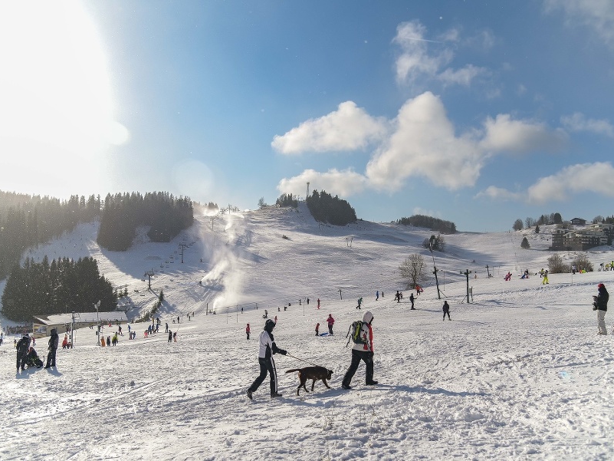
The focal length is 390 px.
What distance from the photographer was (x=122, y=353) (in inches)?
826

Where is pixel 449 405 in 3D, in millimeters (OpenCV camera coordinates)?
(2481, 3059, 6796)

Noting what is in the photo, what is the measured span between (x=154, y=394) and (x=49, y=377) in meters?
6.29

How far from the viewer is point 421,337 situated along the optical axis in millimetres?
17428

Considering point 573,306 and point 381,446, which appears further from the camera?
point 573,306

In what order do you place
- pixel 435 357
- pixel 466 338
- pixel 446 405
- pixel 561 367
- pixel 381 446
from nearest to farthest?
pixel 381 446 < pixel 446 405 < pixel 561 367 < pixel 435 357 < pixel 466 338

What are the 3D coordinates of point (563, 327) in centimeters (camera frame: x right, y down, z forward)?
(1125, 427, 1727)

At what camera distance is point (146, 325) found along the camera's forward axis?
54.0 m

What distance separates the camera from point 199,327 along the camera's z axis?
41.9 meters

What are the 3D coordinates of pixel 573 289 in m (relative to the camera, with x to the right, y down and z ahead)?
(24.07, 5.38, 35.50)

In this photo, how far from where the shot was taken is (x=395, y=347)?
49.0 ft

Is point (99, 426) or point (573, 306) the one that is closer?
point (99, 426)

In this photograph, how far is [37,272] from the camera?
78.3m

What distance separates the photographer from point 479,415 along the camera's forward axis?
626 centimetres

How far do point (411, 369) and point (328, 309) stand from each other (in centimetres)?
3617

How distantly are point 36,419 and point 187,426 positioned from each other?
4.09 meters

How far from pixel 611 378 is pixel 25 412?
1254 centimetres

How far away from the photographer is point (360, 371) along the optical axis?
10606 millimetres

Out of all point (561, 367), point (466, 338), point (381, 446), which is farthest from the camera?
point (466, 338)

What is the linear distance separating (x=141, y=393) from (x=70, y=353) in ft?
54.4

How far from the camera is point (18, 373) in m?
14.6

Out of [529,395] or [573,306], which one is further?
[573,306]

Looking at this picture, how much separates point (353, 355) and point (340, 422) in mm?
2684
